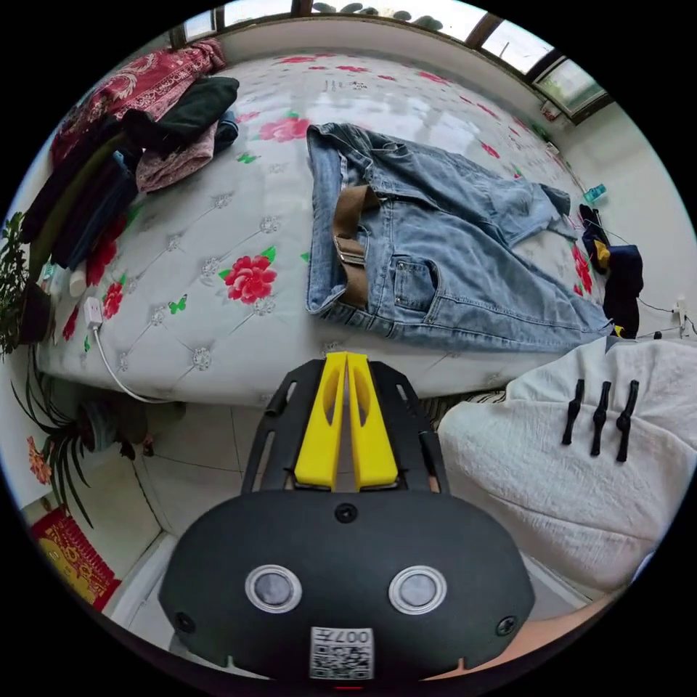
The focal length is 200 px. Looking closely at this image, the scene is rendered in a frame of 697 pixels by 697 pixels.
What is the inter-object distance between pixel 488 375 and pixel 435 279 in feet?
0.668

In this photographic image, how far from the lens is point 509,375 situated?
13.19 inches

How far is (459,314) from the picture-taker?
283mm

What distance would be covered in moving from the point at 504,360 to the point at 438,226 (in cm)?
27.0

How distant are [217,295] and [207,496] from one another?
145.7 cm

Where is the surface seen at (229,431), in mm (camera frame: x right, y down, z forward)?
(-744, 474, 1060)

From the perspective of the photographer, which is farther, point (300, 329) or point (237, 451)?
point (237, 451)

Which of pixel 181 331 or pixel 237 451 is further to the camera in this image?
pixel 237 451

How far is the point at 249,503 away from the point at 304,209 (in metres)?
0.380

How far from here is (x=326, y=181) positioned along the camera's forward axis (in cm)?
27.1

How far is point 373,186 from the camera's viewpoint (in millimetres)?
281

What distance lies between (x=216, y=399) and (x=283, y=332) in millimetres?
153

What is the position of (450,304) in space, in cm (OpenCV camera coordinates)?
(14.6, -7.2, 27.8)

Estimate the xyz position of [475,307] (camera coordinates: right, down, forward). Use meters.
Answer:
(0.198, -0.074, 0.287)

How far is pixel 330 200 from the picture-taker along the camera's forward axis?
0.269 meters

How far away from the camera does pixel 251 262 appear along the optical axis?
276mm

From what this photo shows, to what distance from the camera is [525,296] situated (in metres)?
0.322

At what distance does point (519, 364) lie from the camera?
33.7 centimetres

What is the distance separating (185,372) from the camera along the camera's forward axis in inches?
10.01

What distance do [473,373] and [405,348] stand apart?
0.142 metres

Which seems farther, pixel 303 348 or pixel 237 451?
pixel 237 451
